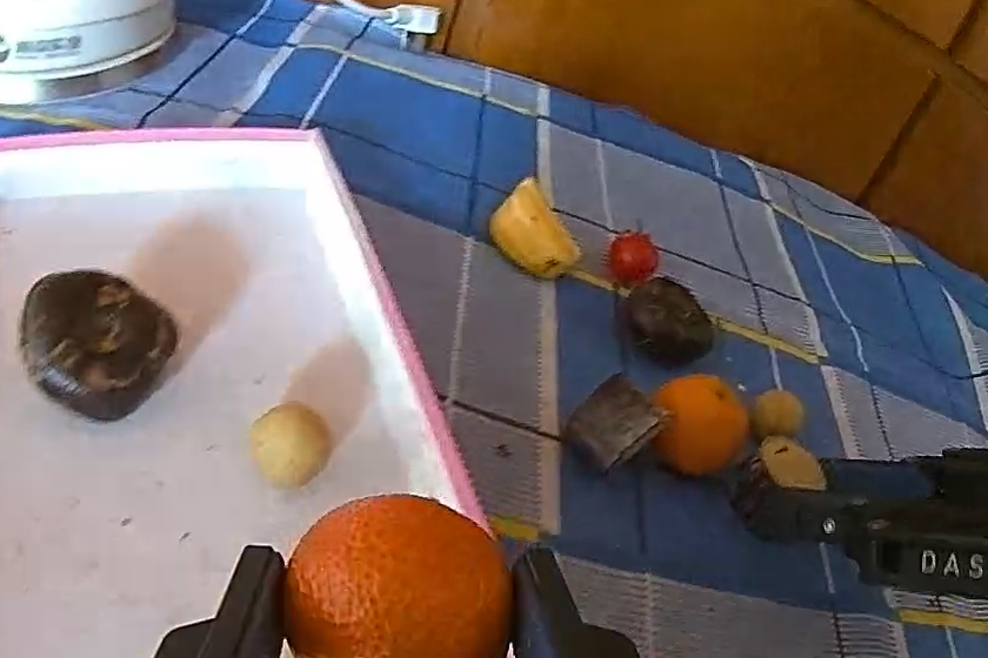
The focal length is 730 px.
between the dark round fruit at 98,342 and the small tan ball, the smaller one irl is the small tan ball.
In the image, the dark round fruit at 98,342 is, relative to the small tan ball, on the left.
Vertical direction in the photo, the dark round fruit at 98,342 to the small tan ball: down.
